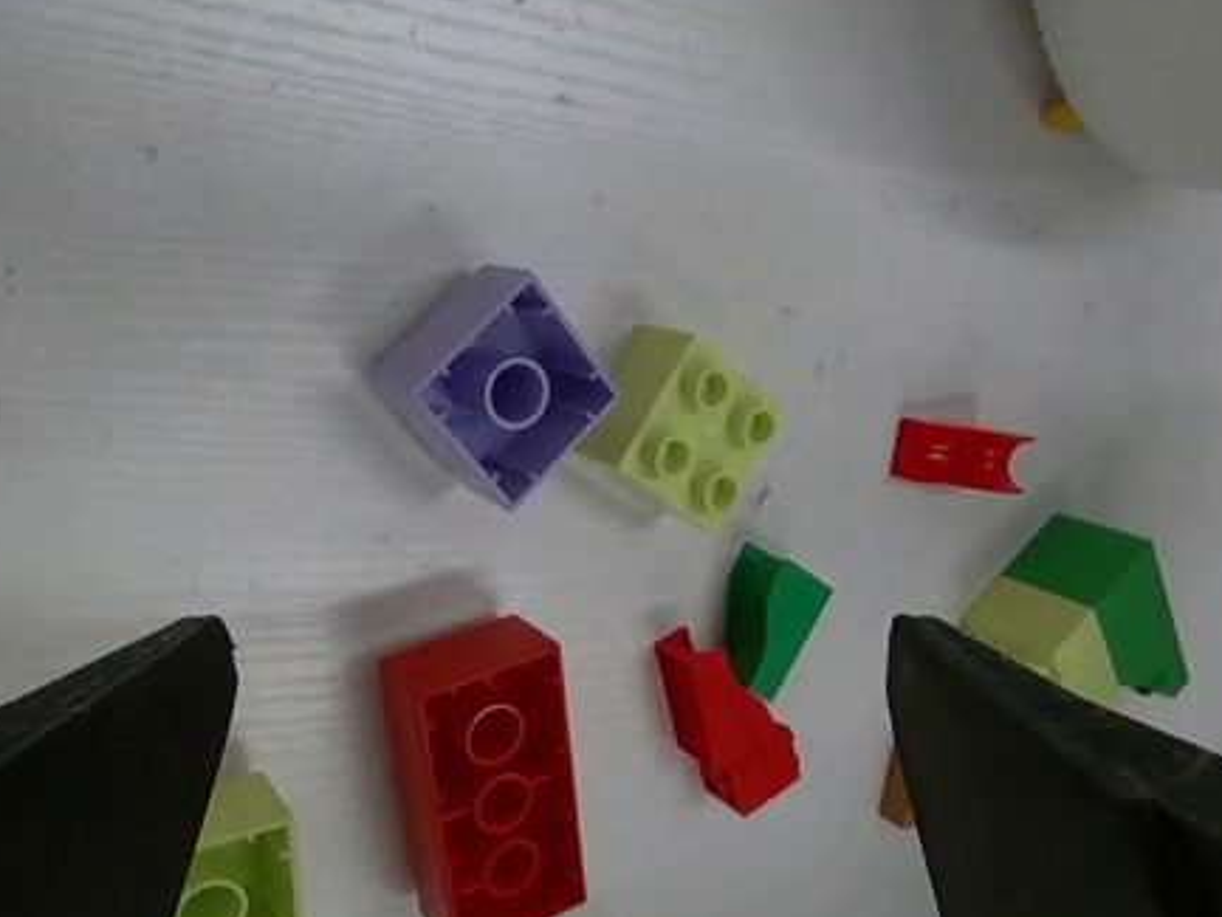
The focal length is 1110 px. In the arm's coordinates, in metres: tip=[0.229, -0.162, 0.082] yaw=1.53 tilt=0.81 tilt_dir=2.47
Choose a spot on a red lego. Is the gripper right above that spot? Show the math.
Red lego: pixel (478, 703)
Spot straight below the gripper: (352, 518)
Offset right in the picture ≈ 0.016 m
Offset up in the picture ≈ -0.036 m
Picture right, in the arm's axes = (cos(yaw), sin(yaw)) = (cos(1.53), sin(1.53)) = (0.041, 0.999)
Picture up, in the arm's axes = (-sin(yaw), cos(yaw)) = (-0.999, 0.041)
Move = offset right × picture right + offset up × picture up = 0.016 × (0.041, 0.999) + (-0.036) × (-0.999, 0.041) = (0.037, 0.015) m
New position = tip + move = (0.229, -0.162) + (0.037, 0.015) = (0.266, -0.147) m
Length of the move = √(0.037² + 0.015²) = 0.040 m
Lined up (within 0.02 m)? 0.040 ≥ 0.02, so no
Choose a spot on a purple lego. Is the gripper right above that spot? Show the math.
Purple lego: pixel (495, 379)
Spot straight below the gripper: (352, 518)
Offset right in the picture ≈ 0.024 m
Offset up in the picture ≈ 0.026 m
Picture right, in the arm's axes = (cos(yaw), sin(yaw)) = (cos(1.53), sin(1.53)) = (0.041, 0.999)
Picture up, in the arm's axes = (-sin(yaw), cos(yaw)) = (-0.999, 0.041)
Move = offset right × picture right + offset up × picture up = 0.024 × (0.041, 0.999) + 0.026 × (-0.999, 0.041) = (-0.025, 0.025) m
New position = tip + move = (0.229, -0.162) + (-0.025, 0.025) = (0.204, -0.137) m
Length of the move = √((-0.025)² + 0.025²) = 0.035 m
Lined up (within 0.02 m)? 0.035 ≥ 0.02, so no
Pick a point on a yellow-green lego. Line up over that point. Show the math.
Yellow-green lego: pixel (690, 427)
Spot straight below the gripper: (352, 518)
Offset right in the picture ≈ 0.065 m
Offset up in the picture ≈ 0.014 m
Picture right, in the arm's axes = (cos(yaw), sin(yaw)) = (cos(1.53), sin(1.53)) = (0.041, 0.999)
Picture up, in the arm's axes = (-sin(yaw), cos(yaw)) = (-0.999, 0.041)
Move = offset right × picture right + offset up × picture up = 0.065 × (0.041, 0.999) + 0.014 × (-0.999, 0.041) = (-0.011, 0.066) m
New position = tip + move = (0.229, -0.162) + (-0.011, 0.066) = (0.218, -0.096) m
Length of the move = √((-0.011)² + 0.066²) = 0.067 m
Lined up already (within 0.02 m)? 0.067 ≥ 0.02, so no
